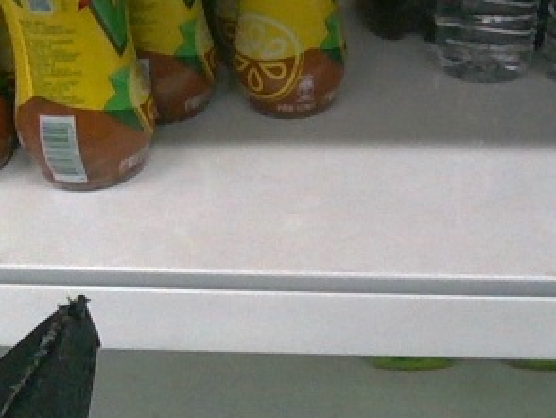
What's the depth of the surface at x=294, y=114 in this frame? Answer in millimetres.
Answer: About 439 mm.
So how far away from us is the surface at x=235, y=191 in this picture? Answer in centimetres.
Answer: About 38.2 cm.
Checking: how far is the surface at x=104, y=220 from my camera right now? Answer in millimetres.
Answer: About 365 mm.
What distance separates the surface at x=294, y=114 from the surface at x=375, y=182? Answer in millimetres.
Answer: About 80 mm.
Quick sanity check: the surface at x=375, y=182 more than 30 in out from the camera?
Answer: No.
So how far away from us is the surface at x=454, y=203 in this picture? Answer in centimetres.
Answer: About 36.7 cm.
